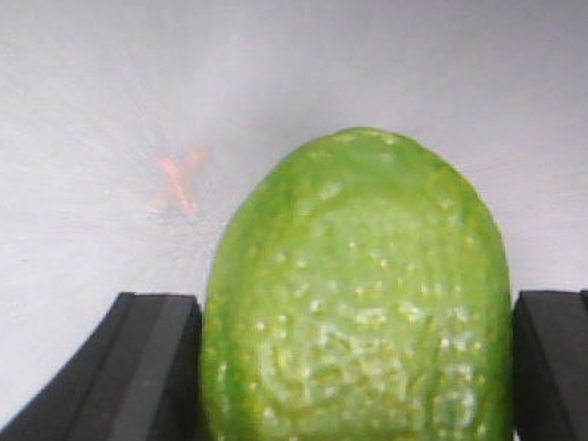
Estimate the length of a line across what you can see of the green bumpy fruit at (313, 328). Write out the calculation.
Real size ≈ 4.5 cm
Endpoints: (204, 328), (510, 328)
Apparent size = 510 - 204 = 306 px
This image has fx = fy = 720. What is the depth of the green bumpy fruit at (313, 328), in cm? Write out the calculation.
Depth = focal length * real size / apparent size = 720 * 4.5 / 306 = 10.6 cm
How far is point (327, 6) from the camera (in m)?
0.20
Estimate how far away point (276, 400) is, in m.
0.10
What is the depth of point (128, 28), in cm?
19.1
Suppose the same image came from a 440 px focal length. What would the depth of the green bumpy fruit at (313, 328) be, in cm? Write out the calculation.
Depth = focal length * real size / apparent size = 440 * 4.5 / 306 = 6.5 cm
